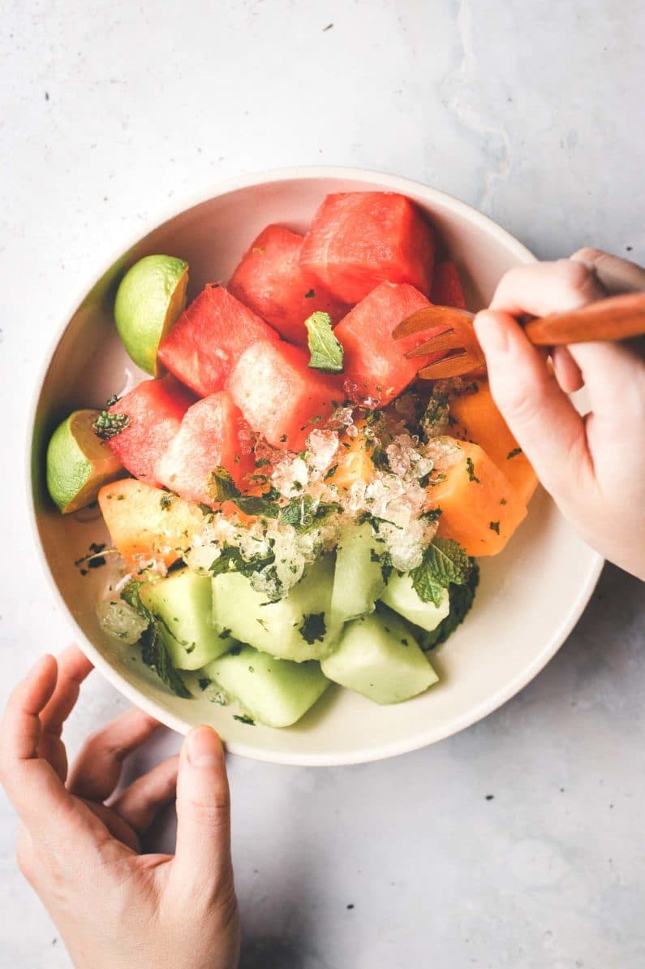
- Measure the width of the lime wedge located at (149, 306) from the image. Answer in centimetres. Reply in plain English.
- It measures about 2.7 cm.
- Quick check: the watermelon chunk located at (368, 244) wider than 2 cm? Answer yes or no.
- Yes.
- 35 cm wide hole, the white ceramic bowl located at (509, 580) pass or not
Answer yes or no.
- Yes.
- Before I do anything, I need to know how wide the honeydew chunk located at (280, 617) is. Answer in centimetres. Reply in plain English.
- Just about 5.0 cm.
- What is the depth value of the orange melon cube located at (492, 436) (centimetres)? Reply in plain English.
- 44.1 cm.
